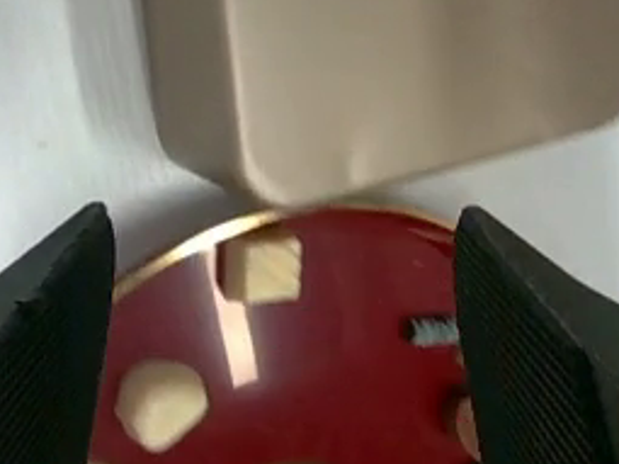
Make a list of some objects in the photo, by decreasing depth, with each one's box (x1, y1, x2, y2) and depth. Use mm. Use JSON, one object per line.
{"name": "beige cube", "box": [218, 231, 303, 306], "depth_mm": 361}
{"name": "cream round piece", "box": [114, 360, 209, 452], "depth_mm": 347}

